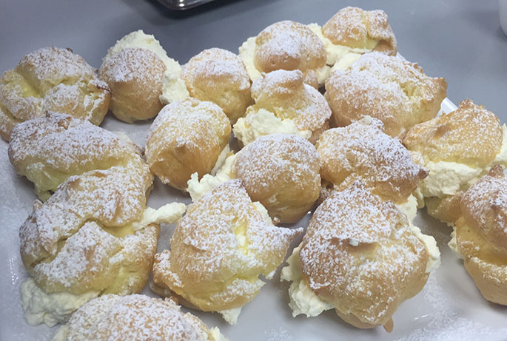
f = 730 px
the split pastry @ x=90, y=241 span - 3.5 in
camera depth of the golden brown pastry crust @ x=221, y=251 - 13.5 in
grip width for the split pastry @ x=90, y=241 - 2.5 in
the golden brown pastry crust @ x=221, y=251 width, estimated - 2.2 in
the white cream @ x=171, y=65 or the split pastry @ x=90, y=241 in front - the split pastry
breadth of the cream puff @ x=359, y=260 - 2.8 in
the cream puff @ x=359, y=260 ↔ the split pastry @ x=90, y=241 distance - 5.0 in
